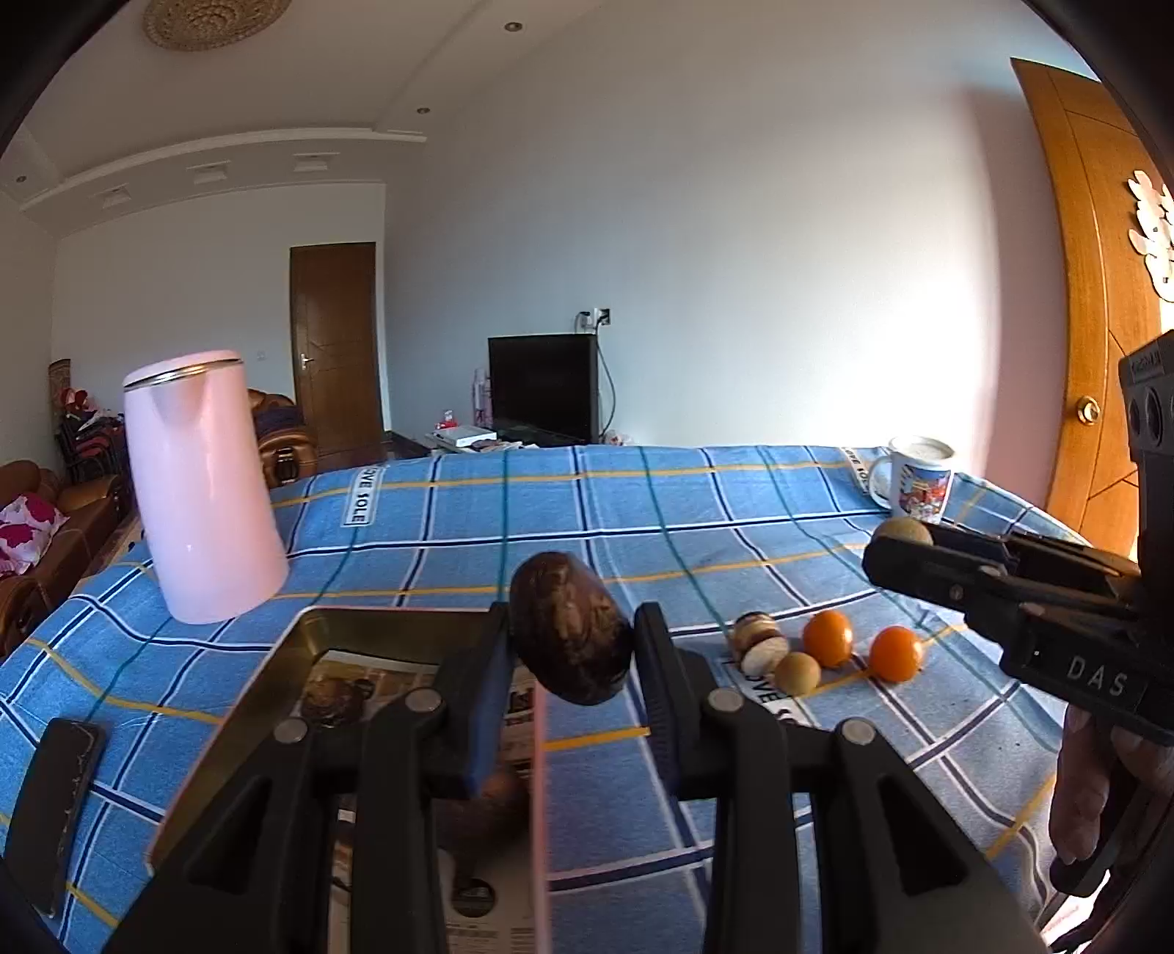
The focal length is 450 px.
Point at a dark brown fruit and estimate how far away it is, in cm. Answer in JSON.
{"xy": [572, 637], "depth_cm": 10.0}
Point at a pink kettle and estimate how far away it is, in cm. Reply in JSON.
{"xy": [210, 525], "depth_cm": 26.8}
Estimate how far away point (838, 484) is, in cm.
49.8
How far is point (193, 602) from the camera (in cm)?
26.3
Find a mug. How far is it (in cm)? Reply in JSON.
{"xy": [915, 488], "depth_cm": 41.4}
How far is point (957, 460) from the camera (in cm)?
38.3
